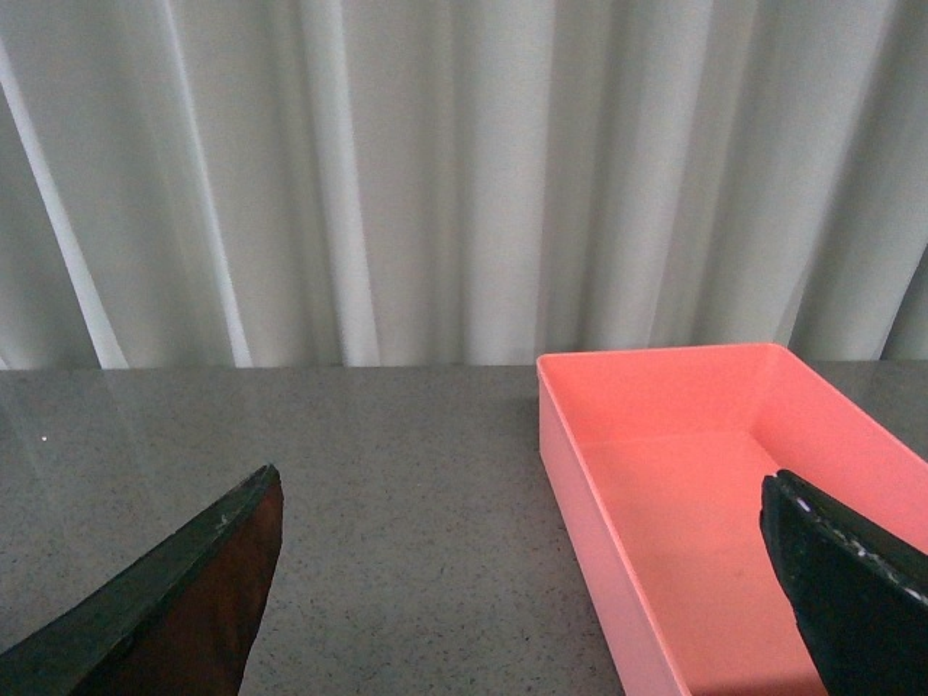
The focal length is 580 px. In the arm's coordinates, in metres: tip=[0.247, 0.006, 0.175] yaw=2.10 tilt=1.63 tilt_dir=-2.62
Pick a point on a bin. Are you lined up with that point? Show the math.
Bin: at (580, 479)
Going straight down, the gripper lands: below the picture
Offset right in the picture ≈ 0.071 m
Offset up in the picture ≈ 0.246 m
Picture right, in the arm's axes = (cos(yaw), sin(yaw)) = (cos(2.10), sin(2.10)) = (-0.505, 0.863)
Picture up, in the arm's axes = (-sin(yaw), cos(yaw)) = (-0.863, -0.505)
Move = offset right × picture right + offset up × picture up = 0.071 × (-0.505, 0.863) + 0.246 × (-0.863, -0.505) = (-0.248, -0.063) m
Target = tip + move = (0.247, 0.006) + (-0.248, -0.063) = (-0.001, -0.057) m
Distance to move = √((-0.248)² + (-0.063)²) = 0.256 m
Lined up (within 0.02 m)? 0.256 ≥ 0.02, so no
